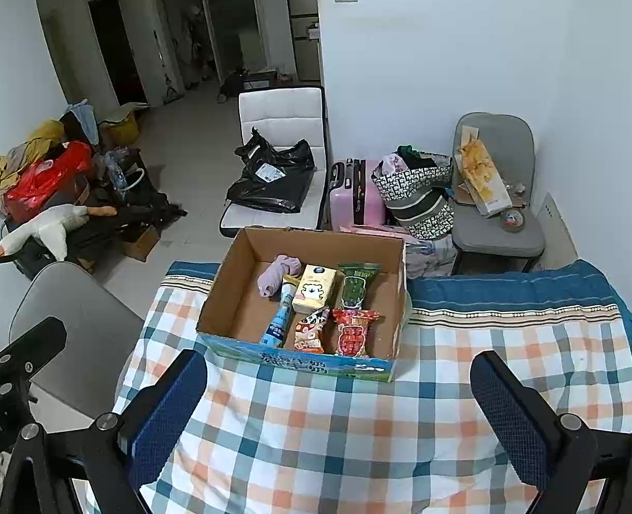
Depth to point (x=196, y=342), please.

61.9 cm

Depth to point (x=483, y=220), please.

119.4 cm

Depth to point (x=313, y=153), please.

151.7 cm

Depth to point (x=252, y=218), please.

148.1 cm

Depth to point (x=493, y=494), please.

33.9 cm

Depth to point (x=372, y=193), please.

134.1 cm

